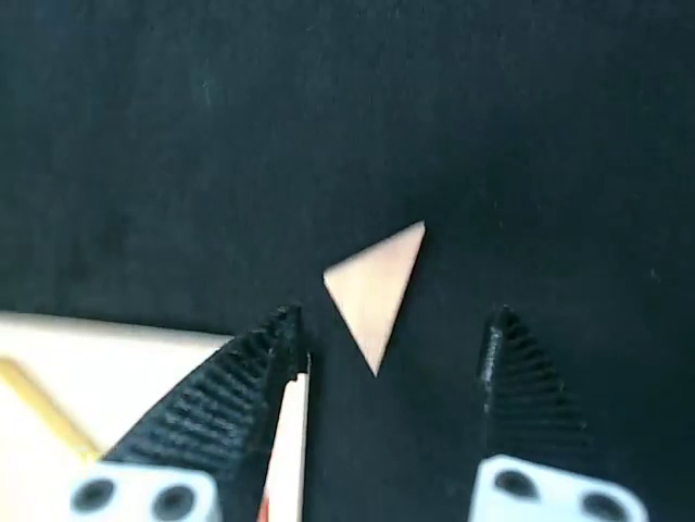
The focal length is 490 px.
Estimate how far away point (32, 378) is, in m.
0.18
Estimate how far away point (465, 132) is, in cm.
14.9
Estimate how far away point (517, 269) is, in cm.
15.5
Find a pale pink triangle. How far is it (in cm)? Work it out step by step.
Location: (374, 288)
Edges: (323, 273), (401, 300)
Span in pixels = sqrt((401 - 323)**2 + (300 - 273)**2) = 83 px
Physical span ~ 2.7 cm
Depth = focal length * physical span / span in pixels = 490 * 2.7 / 83 = 15.9 cm
